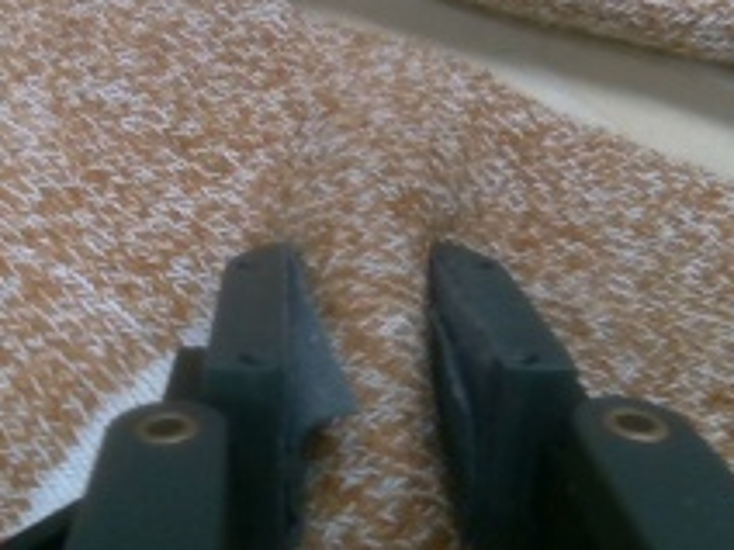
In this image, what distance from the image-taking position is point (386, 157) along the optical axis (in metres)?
0.10

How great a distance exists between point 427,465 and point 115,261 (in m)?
0.05

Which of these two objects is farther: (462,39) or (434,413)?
(462,39)

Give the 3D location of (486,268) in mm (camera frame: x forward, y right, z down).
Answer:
(93, 14, -1)

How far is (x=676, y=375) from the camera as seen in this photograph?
3.85 inches

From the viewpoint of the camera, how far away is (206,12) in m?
0.11

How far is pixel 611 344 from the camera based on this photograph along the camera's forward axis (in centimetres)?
9.8

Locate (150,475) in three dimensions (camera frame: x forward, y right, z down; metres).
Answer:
(0.060, -0.018, 0.016)

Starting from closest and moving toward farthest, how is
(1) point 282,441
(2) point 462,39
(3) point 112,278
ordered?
(1) point 282,441 < (3) point 112,278 < (2) point 462,39

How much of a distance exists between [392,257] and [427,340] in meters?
0.01

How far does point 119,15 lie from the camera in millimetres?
109

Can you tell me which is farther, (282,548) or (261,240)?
(261,240)

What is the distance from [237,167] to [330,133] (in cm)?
1.4

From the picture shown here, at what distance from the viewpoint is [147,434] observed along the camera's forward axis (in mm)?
66

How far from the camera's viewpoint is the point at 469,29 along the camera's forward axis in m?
0.12

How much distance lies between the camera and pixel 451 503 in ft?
0.27

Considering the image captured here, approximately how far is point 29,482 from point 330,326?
1.58 inches

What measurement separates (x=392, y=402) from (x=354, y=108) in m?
0.04

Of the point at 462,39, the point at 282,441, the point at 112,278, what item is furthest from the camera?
the point at 462,39

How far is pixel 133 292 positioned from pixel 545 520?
55mm

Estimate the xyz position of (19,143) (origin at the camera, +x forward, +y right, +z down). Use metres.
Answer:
(0.098, -0.048, -0.018)

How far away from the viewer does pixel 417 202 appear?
3.84 inches
